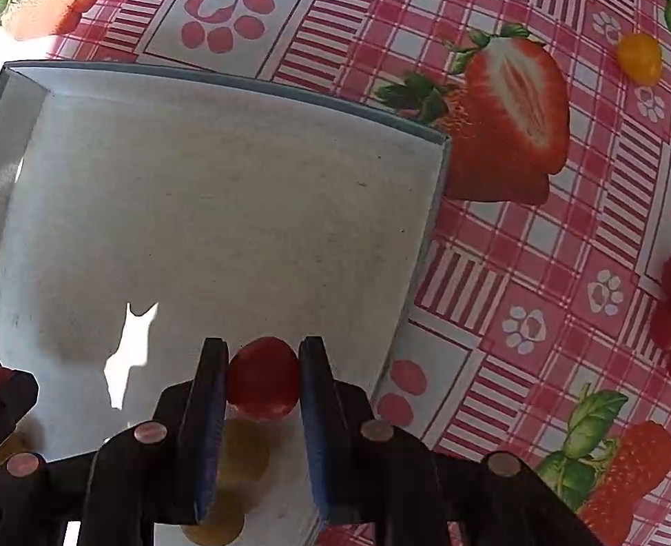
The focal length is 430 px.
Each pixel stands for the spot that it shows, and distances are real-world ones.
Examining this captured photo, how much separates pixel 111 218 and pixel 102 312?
43mm

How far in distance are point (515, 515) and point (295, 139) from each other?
0.479ft

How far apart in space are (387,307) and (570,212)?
8.6 centimetres

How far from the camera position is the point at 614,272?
15.2 cm

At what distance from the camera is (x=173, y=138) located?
16.7 centimetres

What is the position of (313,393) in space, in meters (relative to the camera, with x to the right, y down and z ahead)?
(-0.004, 0.027, 0.094)

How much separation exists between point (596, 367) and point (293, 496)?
0.451 ft

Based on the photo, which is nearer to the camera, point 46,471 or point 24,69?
point 46,471

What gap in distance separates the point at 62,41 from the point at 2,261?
0.433 feet

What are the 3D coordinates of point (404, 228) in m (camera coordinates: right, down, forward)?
(0.026, -0.016, 0.158)

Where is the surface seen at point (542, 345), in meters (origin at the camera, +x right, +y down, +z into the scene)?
(0.084, 0.030, 0.155)

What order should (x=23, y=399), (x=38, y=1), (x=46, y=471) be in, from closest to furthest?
(x=46, y=471) → (x=23, y=399) → (x=38, y=1)

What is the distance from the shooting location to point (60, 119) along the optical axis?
0.174 meters

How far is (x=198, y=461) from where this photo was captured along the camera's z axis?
70 millimetres

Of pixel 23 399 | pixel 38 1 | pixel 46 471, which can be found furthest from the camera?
pixel 38 1

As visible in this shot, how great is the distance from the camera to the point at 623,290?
152 millimetres

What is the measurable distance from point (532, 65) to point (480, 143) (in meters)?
0.047

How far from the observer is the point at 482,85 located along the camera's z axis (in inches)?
6.20

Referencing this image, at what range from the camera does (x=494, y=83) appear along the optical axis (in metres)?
0.157

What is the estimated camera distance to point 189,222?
0.166m

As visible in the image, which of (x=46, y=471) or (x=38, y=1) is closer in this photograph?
(x=46, y=471)

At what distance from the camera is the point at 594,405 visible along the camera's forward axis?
0.152 m

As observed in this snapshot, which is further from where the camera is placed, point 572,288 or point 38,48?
point 38,48
